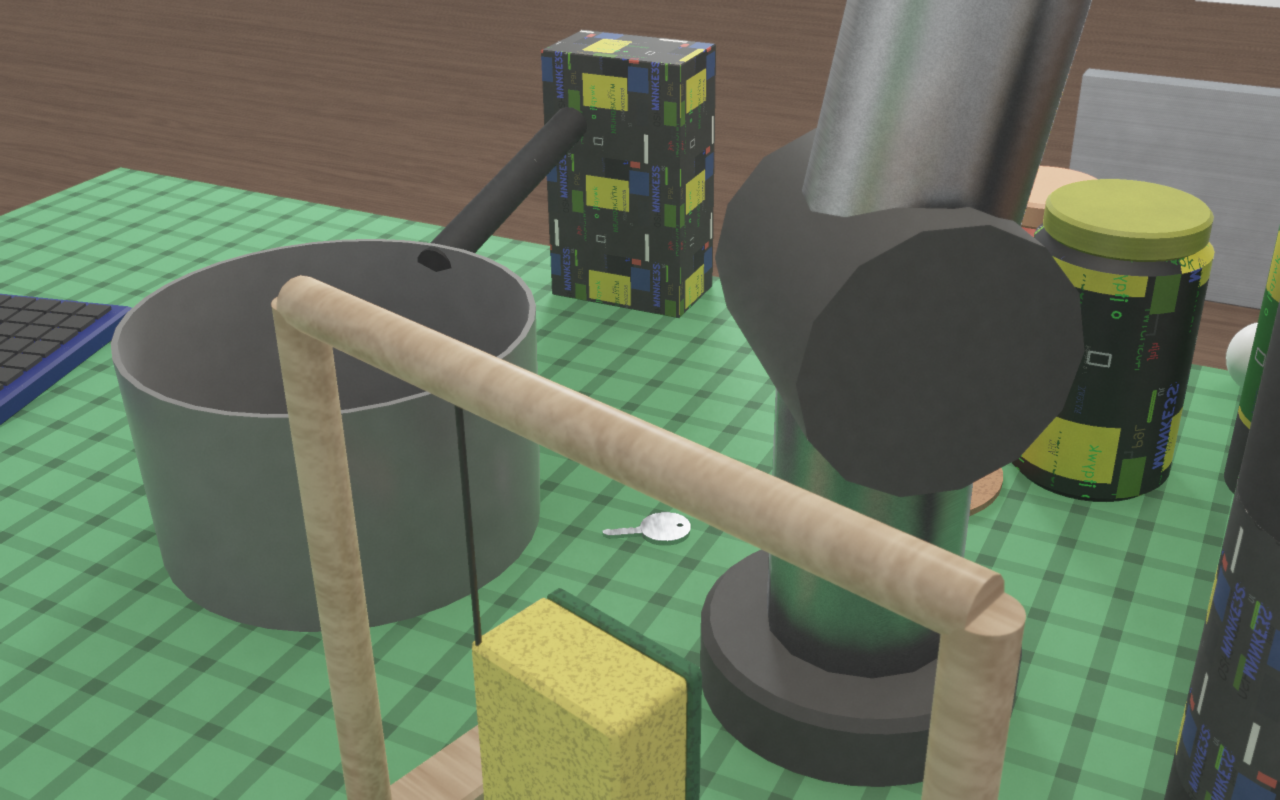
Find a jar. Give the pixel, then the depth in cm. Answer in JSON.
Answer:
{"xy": [1128, 334], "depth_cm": 66.8}

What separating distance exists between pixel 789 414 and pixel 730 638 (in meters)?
0.11

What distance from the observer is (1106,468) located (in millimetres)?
704

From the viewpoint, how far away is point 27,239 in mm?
1066

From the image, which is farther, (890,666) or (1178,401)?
(1178,401)

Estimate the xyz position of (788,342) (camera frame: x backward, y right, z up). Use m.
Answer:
(-0.465, 0.050, 0.019)

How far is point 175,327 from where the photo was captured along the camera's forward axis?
0.71m

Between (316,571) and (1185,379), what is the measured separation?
1.516 ft

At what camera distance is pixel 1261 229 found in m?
2.46

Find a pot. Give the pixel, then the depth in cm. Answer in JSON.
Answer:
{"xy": [392, 447], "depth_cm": 59.4}

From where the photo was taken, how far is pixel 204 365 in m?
0.73

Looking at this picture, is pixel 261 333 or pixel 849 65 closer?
pixel 849 65

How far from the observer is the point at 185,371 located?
28.28 inches

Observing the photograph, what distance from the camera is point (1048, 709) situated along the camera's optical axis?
58.1 cm

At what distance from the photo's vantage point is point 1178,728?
22.43 inches

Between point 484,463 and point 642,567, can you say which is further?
point 642,567

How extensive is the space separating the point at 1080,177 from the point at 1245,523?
390 mm

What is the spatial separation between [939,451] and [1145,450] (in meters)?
0.27

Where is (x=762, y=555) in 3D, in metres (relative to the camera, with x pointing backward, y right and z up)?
(-0.622, 0.056, -0.070)
